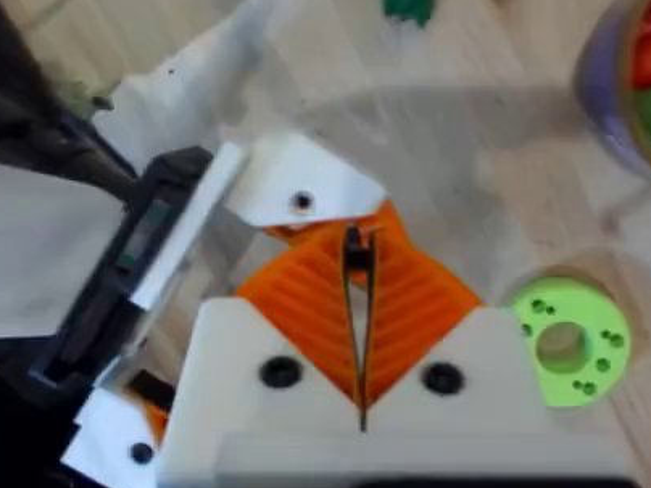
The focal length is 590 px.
the point at (590, 87) distance from viewpoint ... 339 mm
distance camera to the point at (453, 329) ... 162 mm
z offset the point at (611, 329) from the point at (472, 372) ... 241 mm
sensor-to-point at (601, 176) distance ... 384 mm
